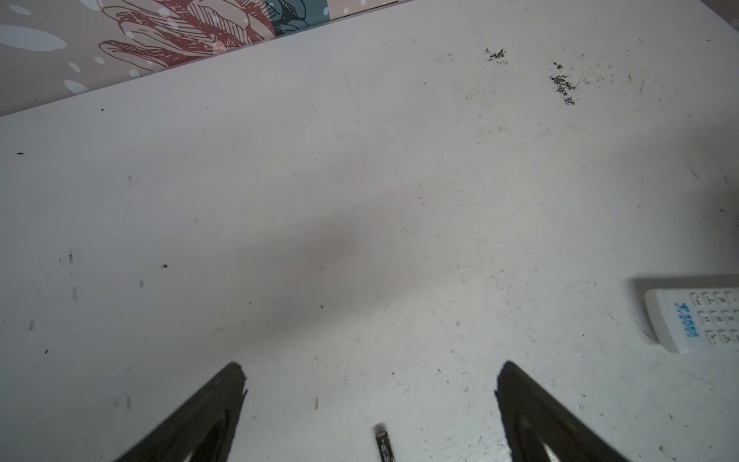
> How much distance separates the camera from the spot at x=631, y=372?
22.2 cm
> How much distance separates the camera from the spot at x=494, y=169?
29.1 cm
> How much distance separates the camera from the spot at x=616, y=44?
35.5 cm
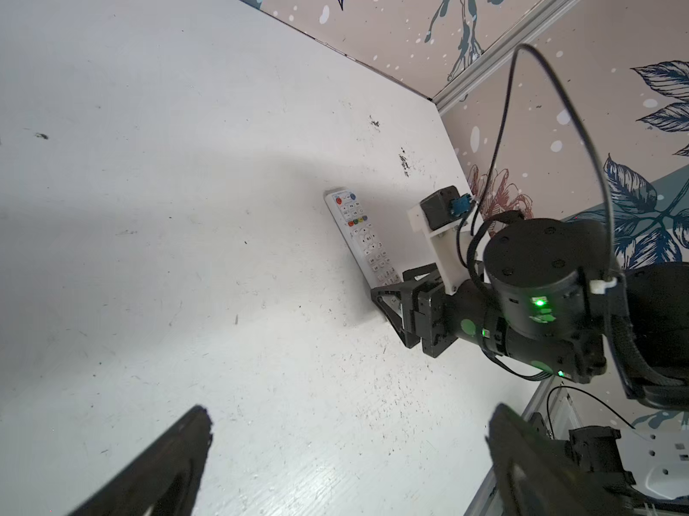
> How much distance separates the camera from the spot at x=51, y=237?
20.2 cm
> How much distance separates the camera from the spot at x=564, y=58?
63.6 cm
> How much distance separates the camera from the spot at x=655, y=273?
20.4 cm
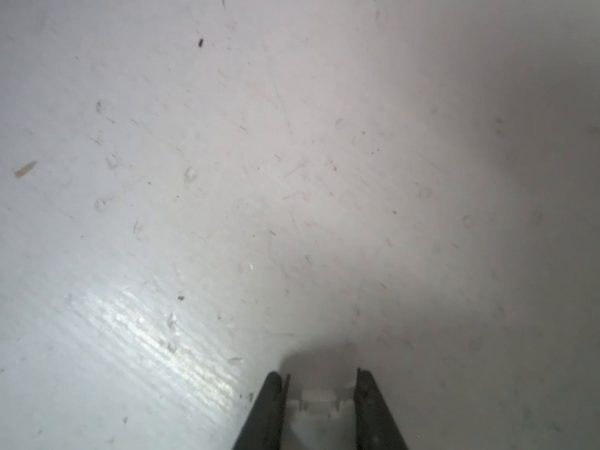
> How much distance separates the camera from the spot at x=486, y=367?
9.6 cm
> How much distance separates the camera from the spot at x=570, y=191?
9.5 cm
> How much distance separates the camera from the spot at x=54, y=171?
10.2 cm
